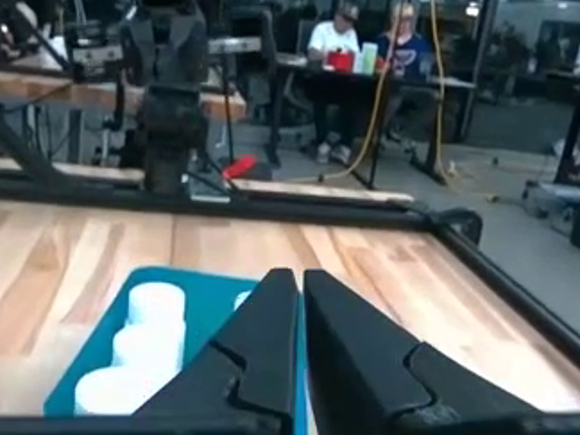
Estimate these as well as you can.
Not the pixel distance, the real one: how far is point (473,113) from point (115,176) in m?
4.75 m

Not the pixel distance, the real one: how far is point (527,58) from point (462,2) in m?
0.76 m

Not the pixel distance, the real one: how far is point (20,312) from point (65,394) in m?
0.22 m

